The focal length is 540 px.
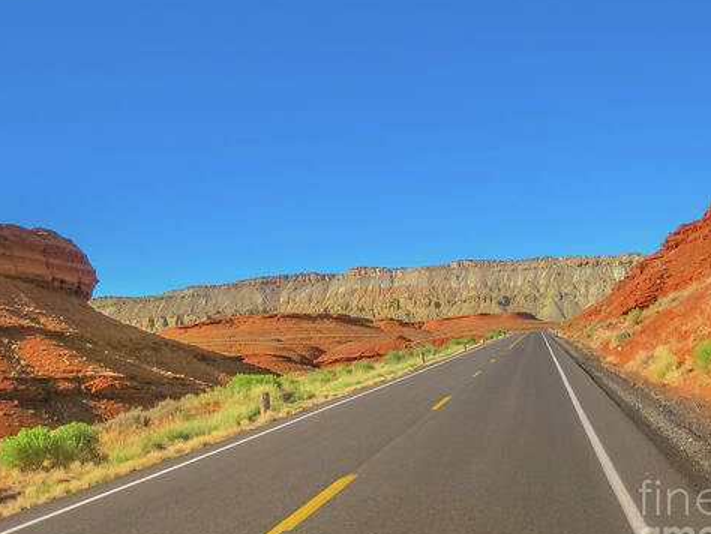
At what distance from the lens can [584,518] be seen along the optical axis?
5.10m

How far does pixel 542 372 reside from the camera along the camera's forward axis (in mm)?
20735

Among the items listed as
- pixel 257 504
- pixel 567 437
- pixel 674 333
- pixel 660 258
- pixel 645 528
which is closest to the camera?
pixel 645 528

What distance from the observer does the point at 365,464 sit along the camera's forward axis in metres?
7.68

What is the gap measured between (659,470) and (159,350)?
38724 mm

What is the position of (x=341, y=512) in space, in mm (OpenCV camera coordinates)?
(-139, 2506, 5615)

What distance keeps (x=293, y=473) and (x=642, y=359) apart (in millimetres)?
16896

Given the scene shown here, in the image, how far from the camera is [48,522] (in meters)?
6.51

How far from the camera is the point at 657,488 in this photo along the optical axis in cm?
594

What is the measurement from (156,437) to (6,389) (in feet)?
53.9

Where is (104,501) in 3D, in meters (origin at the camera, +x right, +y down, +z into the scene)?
(-3.26, 3.05, 7.25)

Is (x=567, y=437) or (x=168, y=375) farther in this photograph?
(x=168, y=375)

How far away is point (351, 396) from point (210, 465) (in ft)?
28.7

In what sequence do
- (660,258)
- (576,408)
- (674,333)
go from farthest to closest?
(660,258) > (674,333) > (576,408)

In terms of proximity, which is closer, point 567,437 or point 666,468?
point 666,468

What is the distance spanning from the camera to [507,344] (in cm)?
4917

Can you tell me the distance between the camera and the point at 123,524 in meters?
6.06

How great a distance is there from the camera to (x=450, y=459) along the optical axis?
302 inches

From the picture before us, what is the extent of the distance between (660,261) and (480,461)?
46.6 meters

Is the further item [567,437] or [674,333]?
[674,333]

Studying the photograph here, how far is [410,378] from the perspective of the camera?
71.7 ft

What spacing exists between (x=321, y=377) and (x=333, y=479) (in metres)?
21.2

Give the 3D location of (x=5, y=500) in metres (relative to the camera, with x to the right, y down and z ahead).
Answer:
(-5.23, 3.48, 8.38)
